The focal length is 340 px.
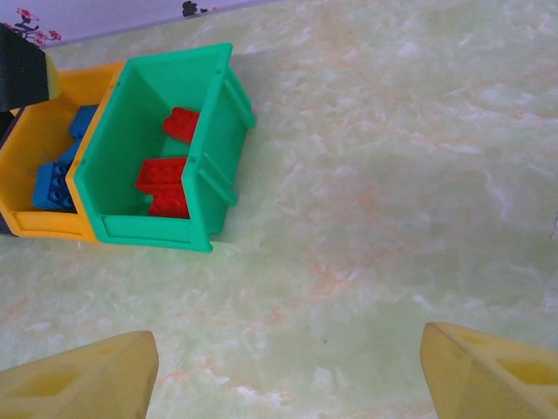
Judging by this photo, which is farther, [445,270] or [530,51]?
[530,51]

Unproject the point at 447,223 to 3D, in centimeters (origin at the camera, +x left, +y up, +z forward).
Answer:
(-12.6, -1.0, 25.6)

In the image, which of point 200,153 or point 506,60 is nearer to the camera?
point 200,153

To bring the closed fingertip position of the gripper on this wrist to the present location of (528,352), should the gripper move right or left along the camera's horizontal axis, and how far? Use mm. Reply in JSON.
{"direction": "right", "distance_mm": 50}

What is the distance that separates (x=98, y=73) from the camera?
1.164ft

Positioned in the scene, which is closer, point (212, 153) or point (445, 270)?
point (445, 270)

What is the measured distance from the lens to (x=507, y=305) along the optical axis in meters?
0.22

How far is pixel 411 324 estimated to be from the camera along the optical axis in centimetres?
23.5

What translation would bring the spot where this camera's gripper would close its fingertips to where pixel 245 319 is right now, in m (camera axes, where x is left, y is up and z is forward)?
(0.031, -0.052, 0.180)

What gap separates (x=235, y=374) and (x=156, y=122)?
269mm

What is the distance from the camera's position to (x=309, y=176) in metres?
0.31

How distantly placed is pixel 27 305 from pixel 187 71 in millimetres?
294

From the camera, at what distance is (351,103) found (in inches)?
13.02

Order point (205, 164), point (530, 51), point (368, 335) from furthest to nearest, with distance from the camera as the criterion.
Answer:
point (530, 51), point (205, 164), point (368, 335)

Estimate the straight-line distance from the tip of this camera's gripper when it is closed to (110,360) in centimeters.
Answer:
4.4

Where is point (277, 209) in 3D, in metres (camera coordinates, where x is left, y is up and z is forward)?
(0.003, 0.001, 0.307)

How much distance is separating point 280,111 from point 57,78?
7.85 inches

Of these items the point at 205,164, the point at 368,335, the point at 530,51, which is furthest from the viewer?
the point at 530,51

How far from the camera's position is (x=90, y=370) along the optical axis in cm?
6.9

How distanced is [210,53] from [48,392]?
0.30 metres

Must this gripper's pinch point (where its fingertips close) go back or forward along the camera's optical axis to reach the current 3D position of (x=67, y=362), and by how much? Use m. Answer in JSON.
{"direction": "back", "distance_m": 0.021}

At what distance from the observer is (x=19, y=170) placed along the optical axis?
35.3 cm

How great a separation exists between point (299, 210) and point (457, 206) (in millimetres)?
126

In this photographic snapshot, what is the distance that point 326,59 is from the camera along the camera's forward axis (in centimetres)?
36.6

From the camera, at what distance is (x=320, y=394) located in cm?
23.4

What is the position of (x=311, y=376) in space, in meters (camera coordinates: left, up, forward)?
(-0.022, -0.119, 0.241)

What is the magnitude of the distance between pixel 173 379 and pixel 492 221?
0.27 m
